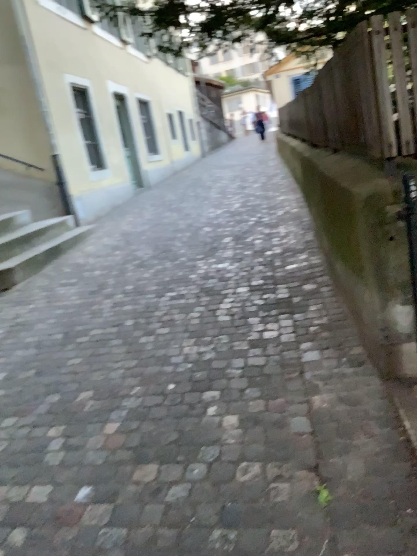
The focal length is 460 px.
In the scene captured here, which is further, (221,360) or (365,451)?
(221,360)

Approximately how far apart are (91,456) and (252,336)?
1.24 meters

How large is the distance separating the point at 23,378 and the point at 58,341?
48cm

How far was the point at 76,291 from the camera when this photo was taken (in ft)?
14.2

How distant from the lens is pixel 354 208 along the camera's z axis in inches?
85.2

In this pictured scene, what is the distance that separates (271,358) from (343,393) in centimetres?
53

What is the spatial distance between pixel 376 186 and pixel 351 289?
67cm

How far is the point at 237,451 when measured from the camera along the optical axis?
195cm

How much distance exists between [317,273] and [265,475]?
7.01 feet

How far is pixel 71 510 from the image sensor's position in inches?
70.2

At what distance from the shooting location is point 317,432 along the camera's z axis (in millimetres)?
1976

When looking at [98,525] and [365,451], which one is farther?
[365,451]

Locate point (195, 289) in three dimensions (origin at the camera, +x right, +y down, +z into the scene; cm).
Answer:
(-10, 14, 387)

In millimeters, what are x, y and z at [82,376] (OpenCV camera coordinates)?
(-748, 622, 2775)

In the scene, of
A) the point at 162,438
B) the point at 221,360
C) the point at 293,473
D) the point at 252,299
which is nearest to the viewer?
the point at 293,473

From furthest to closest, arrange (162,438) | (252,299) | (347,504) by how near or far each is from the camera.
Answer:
(252,299)
(162,438)
(347,504)

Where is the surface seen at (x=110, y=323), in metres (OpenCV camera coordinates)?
(-0.72, 0.39, 3.47)

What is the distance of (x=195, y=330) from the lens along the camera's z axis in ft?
10.3

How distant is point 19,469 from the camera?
2.07m

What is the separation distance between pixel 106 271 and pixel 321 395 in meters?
3.08

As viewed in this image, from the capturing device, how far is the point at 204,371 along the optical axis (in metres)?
2.62

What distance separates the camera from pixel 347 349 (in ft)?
8.30

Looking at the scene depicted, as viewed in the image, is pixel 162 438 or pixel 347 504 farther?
pixel 162 438
